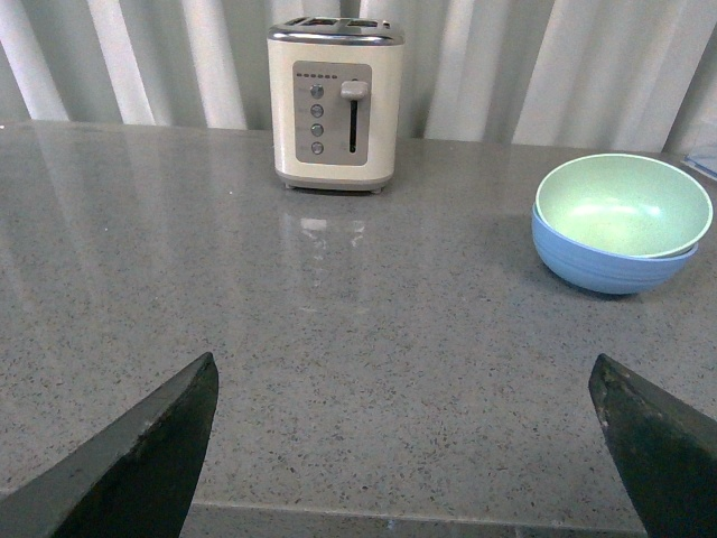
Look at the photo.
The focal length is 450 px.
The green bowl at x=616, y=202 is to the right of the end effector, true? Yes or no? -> yes
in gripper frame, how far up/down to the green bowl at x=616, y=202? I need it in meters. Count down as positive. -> +0.083
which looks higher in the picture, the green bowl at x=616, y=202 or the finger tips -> the green bowl at x=616, y=202
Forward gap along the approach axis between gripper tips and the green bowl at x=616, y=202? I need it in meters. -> 0.328
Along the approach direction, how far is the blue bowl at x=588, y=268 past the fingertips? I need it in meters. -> 0.229
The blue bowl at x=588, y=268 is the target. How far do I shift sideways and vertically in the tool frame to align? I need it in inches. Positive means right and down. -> [+6.8, +4.0]
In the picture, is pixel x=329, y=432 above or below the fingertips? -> below
